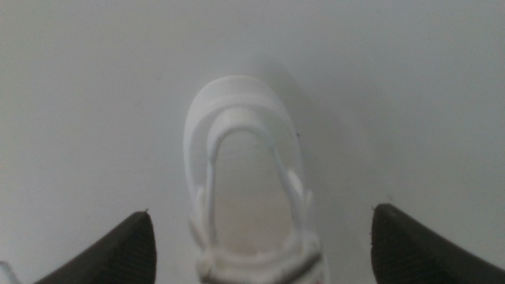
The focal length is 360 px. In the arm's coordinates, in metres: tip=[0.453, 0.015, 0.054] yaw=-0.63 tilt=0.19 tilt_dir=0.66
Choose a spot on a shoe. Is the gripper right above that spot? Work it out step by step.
Shoe: pixel (248, 181)
Going straight down, the gripper lands at: (259, 191)
Gap right in the image ≈ -0.004 m
Gap up in the image ≈ 0.004 m
Image right, in the arm's axes = (cos(yaw), sin(yaw)) = (cos(-0.63), sin(-0.63)) = (0.808, -0.589)
Image up, in the arm's axes = (-sin(yaw), cos(yaw)) = (0.589, 0.808)
Move = gap right · image right + gap up · image up = -0.004 · (0.808, -0.589) + 0.004 · (0.589, 0.808) = (-0.001, 0.006) m
New position = tip + move = (0.453, 0.015) + (-0.001, 0.006) = (0.452, 0.021) m
Distance to move = √((-0.001)² + 0.006²) = 0.006 m
Lined up (within 0.02 m)? 0.006 < 0.02, so yes
